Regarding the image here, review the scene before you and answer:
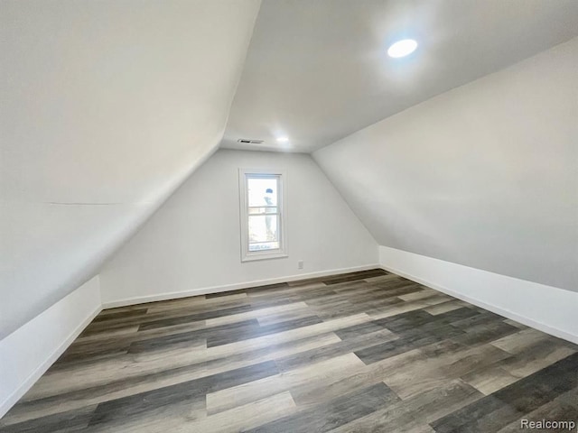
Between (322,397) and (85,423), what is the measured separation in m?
1.58

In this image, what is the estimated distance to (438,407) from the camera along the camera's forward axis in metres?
1.64

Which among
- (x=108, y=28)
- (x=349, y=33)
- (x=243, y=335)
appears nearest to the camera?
(x=108, y=28)

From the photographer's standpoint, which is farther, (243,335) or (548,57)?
(243,335)

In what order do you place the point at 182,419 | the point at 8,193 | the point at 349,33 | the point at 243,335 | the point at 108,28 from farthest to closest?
1. the point at 243,335
2. the point at 182,419
3. the point at 349,33
4. the point at 8,193
5. the point at 108,28

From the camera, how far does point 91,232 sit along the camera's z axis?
4.60 feet

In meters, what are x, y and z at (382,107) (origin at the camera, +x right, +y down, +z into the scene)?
(0.80, -0.93, 2.05)

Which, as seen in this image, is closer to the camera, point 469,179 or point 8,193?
point 8,193

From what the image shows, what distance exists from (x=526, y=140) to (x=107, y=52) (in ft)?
7.31

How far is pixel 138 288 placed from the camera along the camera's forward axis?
3309mm

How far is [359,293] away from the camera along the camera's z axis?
356 centimetres

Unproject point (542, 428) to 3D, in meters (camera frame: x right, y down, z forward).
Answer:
(1.56, 1.31, 1.48)

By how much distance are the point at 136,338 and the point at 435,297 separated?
12.4 feet

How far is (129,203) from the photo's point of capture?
1599 millimetres

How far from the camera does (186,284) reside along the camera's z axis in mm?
3518

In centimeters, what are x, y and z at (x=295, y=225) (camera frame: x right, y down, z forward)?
(12, 15, 408)

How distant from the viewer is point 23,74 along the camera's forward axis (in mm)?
395

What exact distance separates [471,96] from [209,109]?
1.78m

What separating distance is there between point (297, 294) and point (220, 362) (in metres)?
1.60

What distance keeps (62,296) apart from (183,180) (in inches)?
65.7

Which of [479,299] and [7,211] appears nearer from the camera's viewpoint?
[7,211]

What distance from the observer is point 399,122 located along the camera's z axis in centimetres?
222

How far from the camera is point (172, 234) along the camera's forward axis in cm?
341
